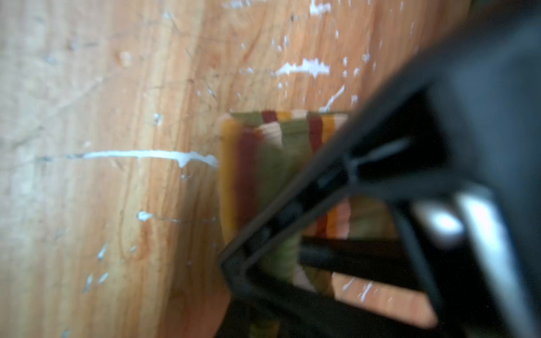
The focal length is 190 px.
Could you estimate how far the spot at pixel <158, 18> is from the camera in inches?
About 2.6 in from the camera.
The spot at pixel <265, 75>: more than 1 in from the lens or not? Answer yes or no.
yes
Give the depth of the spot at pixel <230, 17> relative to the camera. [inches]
The camera is 3.0 in from the spot at pixel <230, 17>.
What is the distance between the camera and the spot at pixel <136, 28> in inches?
Close to 2.5 in.
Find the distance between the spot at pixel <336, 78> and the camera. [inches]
That's 4.5 in.
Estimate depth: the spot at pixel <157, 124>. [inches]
It's 2.7 in away.
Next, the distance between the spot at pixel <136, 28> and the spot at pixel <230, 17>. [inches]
About 1.4 in, straight-line.
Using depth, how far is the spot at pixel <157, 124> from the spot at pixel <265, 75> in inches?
approx 2.0 in
